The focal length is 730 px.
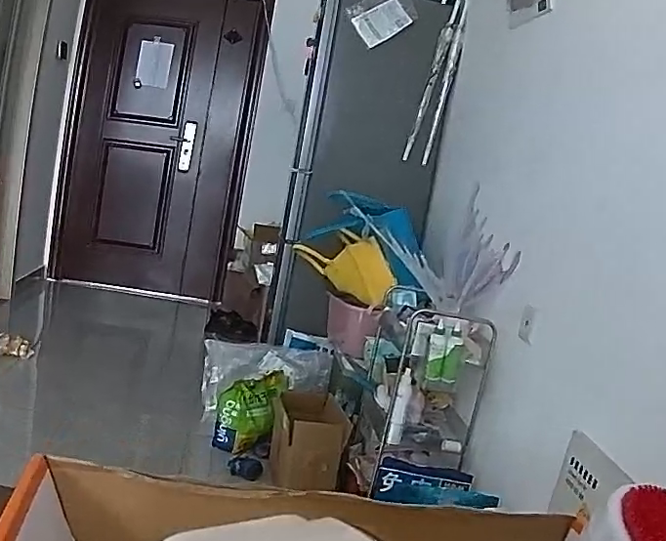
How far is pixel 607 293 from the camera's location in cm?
141.1

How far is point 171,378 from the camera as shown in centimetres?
308.7

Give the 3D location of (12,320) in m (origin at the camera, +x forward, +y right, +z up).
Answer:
(3.368, -1.578, -0.216)

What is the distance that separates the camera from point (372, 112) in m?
2.841

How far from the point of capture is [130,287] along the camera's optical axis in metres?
4.475

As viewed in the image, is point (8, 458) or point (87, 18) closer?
point (8, 458)

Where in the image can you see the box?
(309,514)

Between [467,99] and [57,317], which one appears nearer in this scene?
[467,99]

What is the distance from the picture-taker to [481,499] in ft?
5.458

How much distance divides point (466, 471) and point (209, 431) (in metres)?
0.989

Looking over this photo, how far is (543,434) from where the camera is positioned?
1.543m

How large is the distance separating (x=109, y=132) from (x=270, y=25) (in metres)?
1.175

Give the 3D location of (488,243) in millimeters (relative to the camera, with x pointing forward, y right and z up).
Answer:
(2144, 462, 87)

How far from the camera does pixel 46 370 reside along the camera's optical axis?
284.8cm

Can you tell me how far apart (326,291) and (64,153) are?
7.657ft

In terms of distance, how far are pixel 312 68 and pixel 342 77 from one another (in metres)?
0.152

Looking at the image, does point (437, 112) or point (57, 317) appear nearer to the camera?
point (437, 112)

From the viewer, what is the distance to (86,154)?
430.7 centimetres
